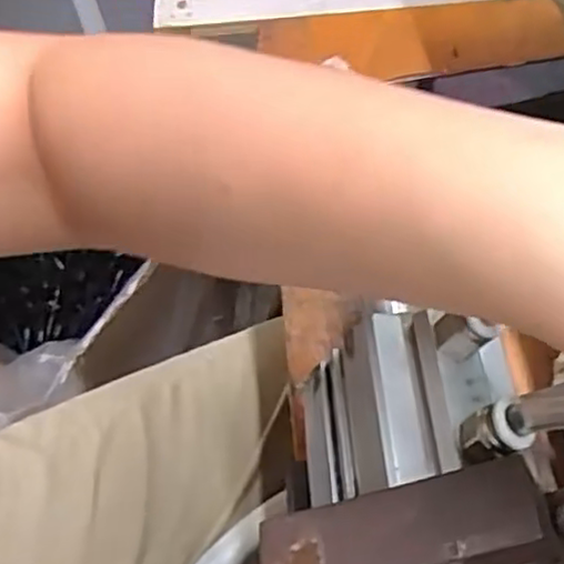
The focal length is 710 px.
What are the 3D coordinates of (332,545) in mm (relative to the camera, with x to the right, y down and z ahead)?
(14, 64, 189)

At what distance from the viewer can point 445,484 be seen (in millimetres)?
184

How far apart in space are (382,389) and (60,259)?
2.802ft

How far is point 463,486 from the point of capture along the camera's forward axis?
182 millimetres

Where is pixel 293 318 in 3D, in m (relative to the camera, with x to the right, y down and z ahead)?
(0.007, 0.015, 0.333)

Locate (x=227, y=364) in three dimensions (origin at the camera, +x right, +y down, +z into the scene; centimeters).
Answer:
(-3.2, 5.1, 49.9)

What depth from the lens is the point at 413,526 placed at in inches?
7.15

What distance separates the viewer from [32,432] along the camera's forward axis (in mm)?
478

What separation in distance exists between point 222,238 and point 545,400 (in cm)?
9.5

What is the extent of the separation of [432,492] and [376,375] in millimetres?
39

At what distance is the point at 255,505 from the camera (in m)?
0.47

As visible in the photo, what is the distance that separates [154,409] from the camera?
1.530 ft

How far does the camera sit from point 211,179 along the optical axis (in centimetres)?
17.7

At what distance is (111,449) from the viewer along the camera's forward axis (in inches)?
17.53

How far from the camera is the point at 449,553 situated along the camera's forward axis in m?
0.18
